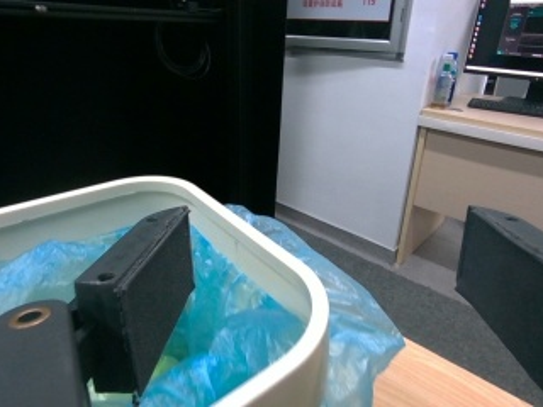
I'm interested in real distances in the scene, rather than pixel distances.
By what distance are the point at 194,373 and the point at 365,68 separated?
1.54 meters

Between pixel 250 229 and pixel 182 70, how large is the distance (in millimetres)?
1468

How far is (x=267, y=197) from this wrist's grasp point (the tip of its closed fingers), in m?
1.75

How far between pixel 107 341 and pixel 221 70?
163.7cm

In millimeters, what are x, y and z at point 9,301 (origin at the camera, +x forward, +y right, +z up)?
(183, -125, -47)

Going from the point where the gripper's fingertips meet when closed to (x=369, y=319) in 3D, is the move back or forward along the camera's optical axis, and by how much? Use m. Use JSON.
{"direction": "forward", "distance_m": 0.054}

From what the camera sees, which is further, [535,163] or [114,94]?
[114,94]

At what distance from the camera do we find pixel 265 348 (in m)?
0.14

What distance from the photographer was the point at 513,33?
1.42 m

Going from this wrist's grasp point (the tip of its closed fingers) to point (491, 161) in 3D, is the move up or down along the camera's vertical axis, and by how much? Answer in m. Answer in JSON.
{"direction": "up", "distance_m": 0.158}

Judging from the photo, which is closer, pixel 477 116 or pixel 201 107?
pixel 477 116

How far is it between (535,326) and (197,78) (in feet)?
5.37

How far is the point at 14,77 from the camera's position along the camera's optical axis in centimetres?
113.2

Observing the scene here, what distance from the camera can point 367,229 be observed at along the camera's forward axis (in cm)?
174.9

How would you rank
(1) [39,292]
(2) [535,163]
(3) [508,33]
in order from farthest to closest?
(3) [508,33], (2) [535,163], (1) [39,292]

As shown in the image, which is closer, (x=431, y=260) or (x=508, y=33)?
(x=508, y=33)

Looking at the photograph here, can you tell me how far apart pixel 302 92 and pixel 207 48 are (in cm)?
47.1

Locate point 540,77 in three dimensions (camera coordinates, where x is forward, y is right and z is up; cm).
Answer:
(140.3, 108.0, 50.8)

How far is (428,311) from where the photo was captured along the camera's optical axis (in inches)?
55.93

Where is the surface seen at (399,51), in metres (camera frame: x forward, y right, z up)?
(1.350, 0.481, 0.570)

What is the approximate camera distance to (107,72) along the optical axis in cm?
131.5

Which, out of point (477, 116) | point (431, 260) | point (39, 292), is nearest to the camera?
point (39, 292)

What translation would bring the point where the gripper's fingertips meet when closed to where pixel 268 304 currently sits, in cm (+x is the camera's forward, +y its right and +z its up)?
(6.6, -1.7, -4.2)

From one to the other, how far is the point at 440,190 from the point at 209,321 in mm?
1458

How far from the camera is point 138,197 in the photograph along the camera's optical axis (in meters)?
0.24

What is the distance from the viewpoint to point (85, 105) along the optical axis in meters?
1.30

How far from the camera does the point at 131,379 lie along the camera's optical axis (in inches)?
2.77
